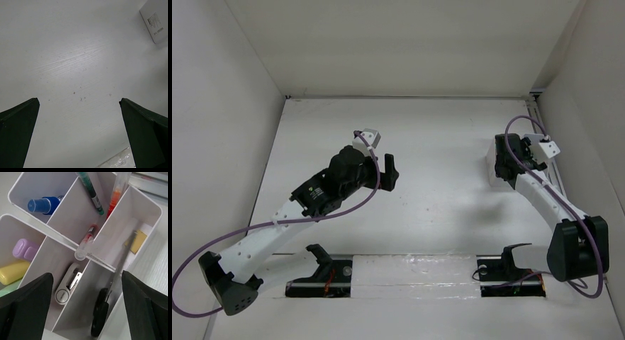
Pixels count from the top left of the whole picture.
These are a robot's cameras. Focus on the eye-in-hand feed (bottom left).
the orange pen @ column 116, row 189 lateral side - Right
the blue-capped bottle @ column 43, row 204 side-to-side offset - 2 in to the left
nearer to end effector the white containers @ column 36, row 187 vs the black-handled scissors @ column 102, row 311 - The black-handled scissors
